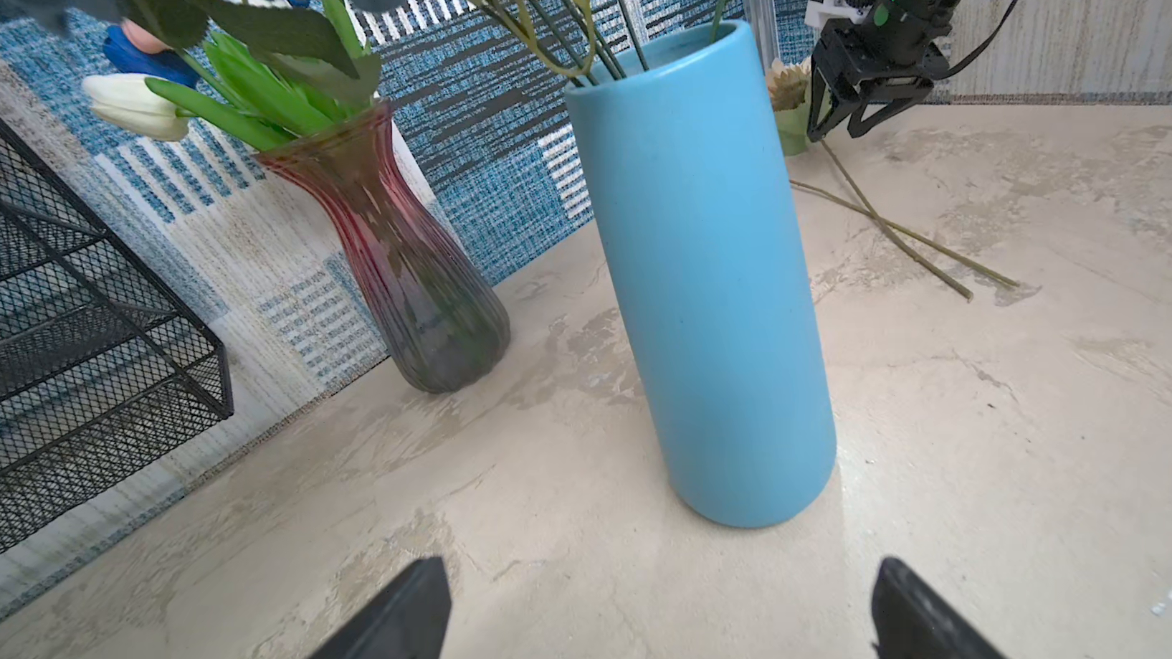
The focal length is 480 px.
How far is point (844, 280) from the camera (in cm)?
39.6
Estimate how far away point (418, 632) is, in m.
0.083
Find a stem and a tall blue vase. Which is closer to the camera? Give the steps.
Stem: at (875, 217), depth: about 44.6 cm
Tall blue vase: at (679, 145), depth: about 15.8 cm
Compare the depths: 15.8 < 44.6
Answer: tall blue vase
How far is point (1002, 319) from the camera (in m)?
0.318
